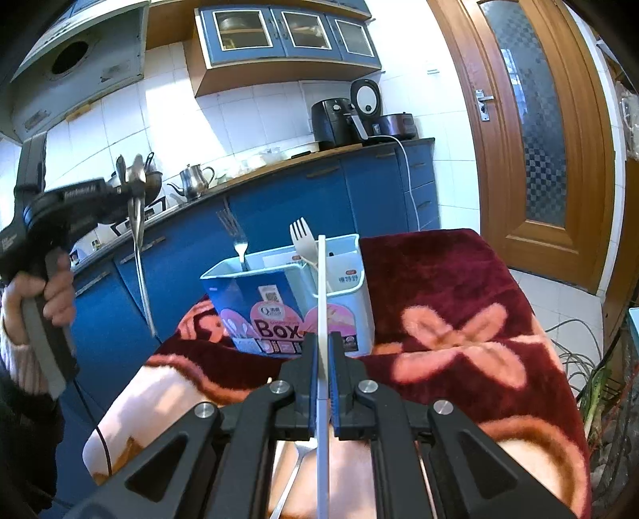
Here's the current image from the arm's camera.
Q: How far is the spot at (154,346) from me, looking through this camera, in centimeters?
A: approx. 61.1 cm
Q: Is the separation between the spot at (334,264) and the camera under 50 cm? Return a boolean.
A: true
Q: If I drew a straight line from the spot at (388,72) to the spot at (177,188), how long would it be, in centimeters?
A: approx. 141.2 cm
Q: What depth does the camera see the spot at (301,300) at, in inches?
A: approx. 9.2 in
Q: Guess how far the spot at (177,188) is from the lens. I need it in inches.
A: approx. 35.6 in
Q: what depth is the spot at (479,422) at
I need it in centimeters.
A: approx. 14.2 cm
